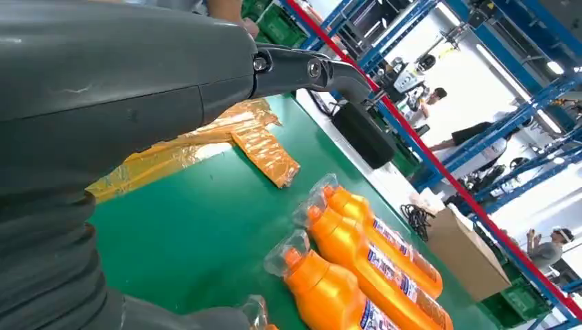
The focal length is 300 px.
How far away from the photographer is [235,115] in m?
0.547

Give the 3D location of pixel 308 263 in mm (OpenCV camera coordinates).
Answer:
(15, 108, 327)

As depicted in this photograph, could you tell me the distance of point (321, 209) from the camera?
431mm

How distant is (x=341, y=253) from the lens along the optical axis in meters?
0.409

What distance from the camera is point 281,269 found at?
1.080ft

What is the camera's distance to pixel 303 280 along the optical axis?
319mm

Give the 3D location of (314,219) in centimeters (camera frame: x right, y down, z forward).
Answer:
(2.9, 7.7, 42.8)

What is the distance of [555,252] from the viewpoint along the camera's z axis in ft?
10.067

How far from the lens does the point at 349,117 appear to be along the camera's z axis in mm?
1012

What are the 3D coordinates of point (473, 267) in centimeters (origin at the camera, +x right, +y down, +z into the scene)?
(49.2, 27.9, 80.5)

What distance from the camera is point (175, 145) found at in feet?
1.229

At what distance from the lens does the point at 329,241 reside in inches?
16.45
